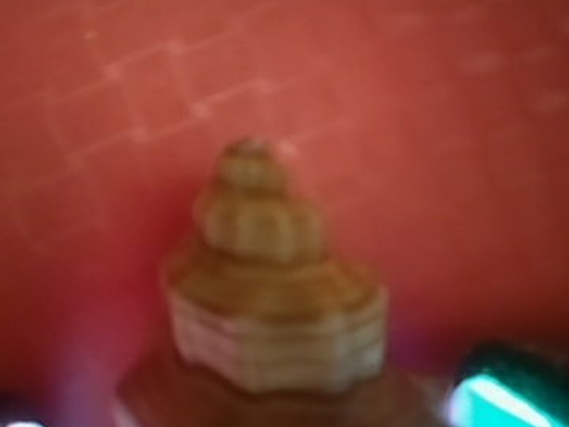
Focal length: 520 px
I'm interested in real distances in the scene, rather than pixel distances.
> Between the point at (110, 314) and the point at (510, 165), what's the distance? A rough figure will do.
Approximately 70mm.
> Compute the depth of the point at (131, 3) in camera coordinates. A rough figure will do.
Maybe 79mm.
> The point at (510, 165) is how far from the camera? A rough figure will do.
About 90mm from the camera.
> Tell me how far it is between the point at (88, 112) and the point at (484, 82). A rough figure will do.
They're about 65mm apart.
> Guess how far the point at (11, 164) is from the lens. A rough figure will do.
About 77mm from the camera.
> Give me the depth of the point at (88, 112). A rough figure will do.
It's roughly 78mm from the lens.
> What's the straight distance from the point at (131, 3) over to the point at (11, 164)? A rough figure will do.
I'd say 31mm.
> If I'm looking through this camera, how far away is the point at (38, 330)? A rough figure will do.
Roughly 77mm from the viewpoint.
